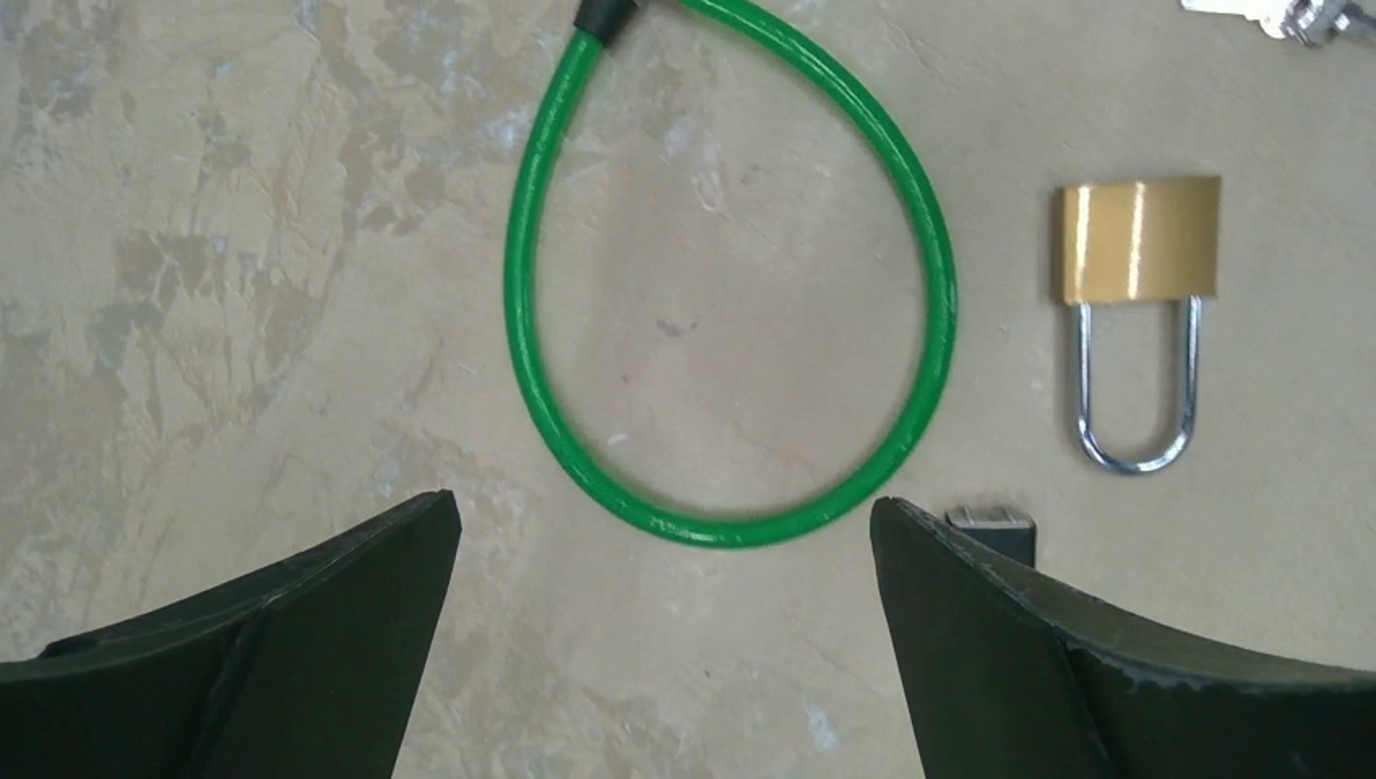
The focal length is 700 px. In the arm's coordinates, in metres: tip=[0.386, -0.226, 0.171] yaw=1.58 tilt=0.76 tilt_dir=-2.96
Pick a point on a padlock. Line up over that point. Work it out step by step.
Padlock: pixel (1139, 226)
Going straight down, the gripper lands at: (732, 418)
Error right in the picture ≈ 0.152 m
Error up in the picture ≈ 0.078 m
Picture right, in the arm's axes = (cos(yaw), sin(yaw)) = (cos(1.58), sin(1.58)) = (-0.009, 1.000)
Picture up, in the arm's axes = (-sin(yaw), cos(yaw)) = (-1.000, -0.009)
Move = error right × picture right + error up × picture up = 0.152 × (-0.009, 1.000) + 0.078 × (-1.000, -0.009) = (-0.079, 0.151) m
Target = tip + move = (0.386, -0.226) + (-0.079, 0.151) = (0.307, -0.075) m
Distance to move = √((-0.079)² + 0.151²) = 0.170 m
Lined up already (within 0.02 m)? 0.170 ≥ 0.02, so no
